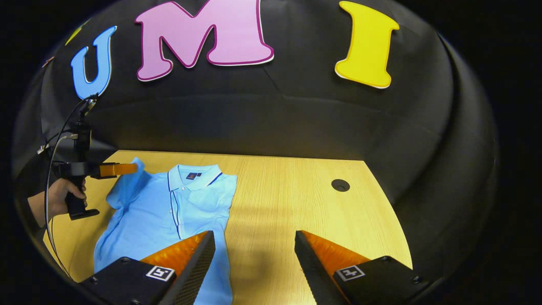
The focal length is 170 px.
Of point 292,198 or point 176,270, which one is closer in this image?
point 176,270

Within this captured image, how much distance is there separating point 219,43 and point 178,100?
205mm

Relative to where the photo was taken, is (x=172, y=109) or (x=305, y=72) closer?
(x=305, y=72)

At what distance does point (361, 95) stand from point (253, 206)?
0.41 m

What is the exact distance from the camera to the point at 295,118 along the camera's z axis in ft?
1.40

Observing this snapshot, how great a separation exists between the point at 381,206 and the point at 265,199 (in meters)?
0.30

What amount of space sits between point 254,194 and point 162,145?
405 mm

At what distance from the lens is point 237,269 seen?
0.682ft

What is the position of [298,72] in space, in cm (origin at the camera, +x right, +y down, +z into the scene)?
(6.7, -20.7, 33.3)

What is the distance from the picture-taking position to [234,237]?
270 millimetres

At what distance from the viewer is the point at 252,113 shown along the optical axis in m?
0.42

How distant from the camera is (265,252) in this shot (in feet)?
0.80

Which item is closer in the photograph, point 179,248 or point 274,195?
point 179,248

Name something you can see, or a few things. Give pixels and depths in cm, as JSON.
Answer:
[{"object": "sleeve", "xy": [130, 178], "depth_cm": 31.3}]

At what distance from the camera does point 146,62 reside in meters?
0.27

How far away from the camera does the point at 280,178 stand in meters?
0.44

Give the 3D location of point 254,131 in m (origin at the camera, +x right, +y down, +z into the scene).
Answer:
(-0.047, -0.069, 0.461)

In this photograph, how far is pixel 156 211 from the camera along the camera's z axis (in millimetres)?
301
